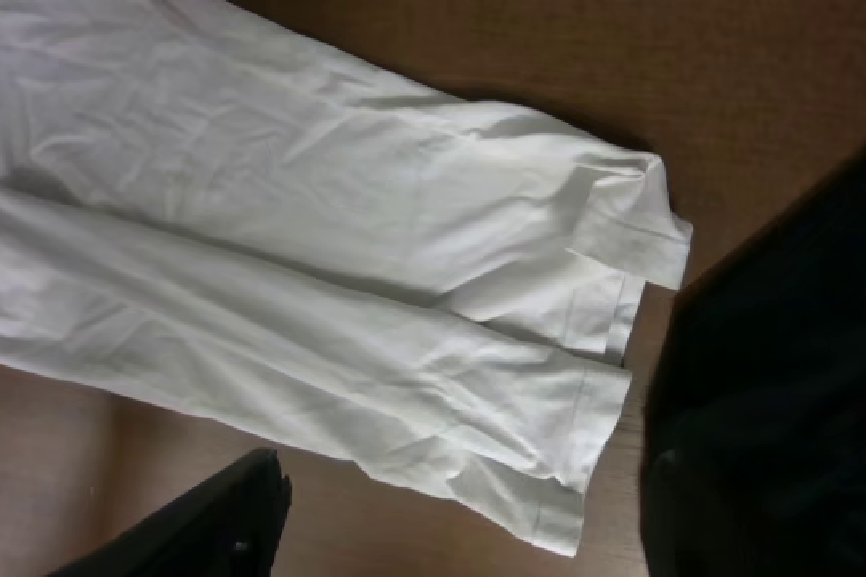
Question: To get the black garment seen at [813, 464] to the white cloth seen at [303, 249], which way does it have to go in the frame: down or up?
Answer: up

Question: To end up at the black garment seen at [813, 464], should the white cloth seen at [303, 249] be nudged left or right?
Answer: right

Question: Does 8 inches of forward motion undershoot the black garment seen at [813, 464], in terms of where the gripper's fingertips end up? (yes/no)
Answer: no

